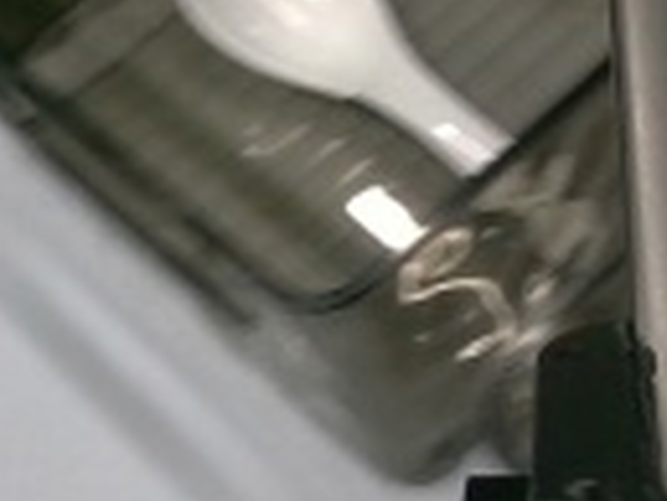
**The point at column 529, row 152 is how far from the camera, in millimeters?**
Roughly 175 mm

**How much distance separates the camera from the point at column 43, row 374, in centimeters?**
Roughly 26.6 cm

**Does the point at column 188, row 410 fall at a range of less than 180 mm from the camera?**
No

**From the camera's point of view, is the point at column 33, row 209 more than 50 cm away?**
No

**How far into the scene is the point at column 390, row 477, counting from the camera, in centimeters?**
Roughly 23.0 cm

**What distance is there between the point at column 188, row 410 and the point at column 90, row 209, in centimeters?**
Roughly 6.4 cm

